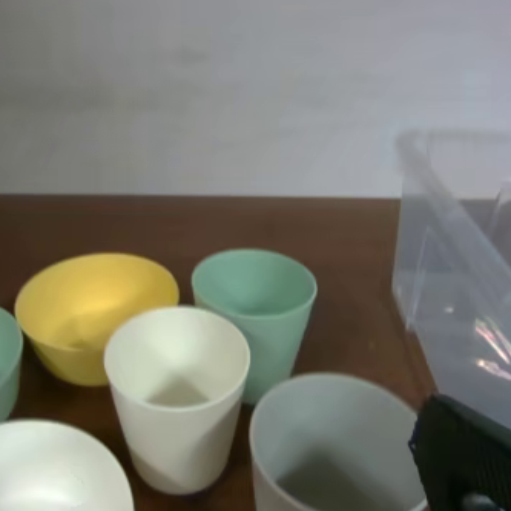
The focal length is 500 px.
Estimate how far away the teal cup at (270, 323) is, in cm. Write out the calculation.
Actual size ≈ 8.6 cm
Endpoints: (235, 250), (292, 366)
Apparent size = √((292 − 235)² + (366 − 250)²) = 129 px
Depth = focal length × actual size / apparent size = 500 × 8.6 / 129 = 33.3 cm
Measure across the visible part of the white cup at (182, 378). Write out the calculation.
Actual size ≈ 10.0 cm
Endpoints: (163, 308), (211, 483)
Apparent size = √((211 − 163)² + (483 − 308)²) = 181 px
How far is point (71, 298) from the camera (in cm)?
41.6
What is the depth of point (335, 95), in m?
0.566
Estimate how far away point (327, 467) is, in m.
0.266
